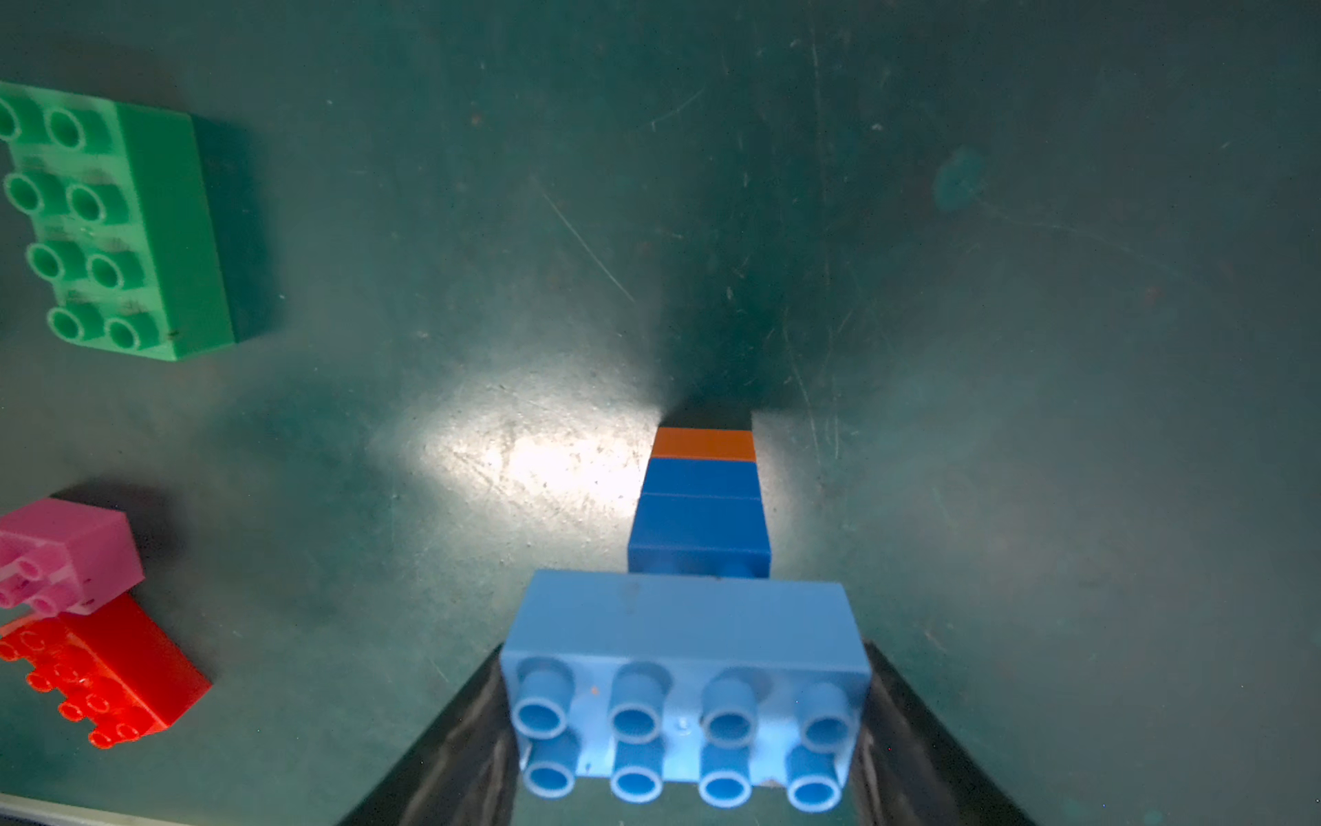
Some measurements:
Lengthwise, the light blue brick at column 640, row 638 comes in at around 5.9 cm.
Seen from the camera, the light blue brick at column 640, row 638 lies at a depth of 7.9 cm.
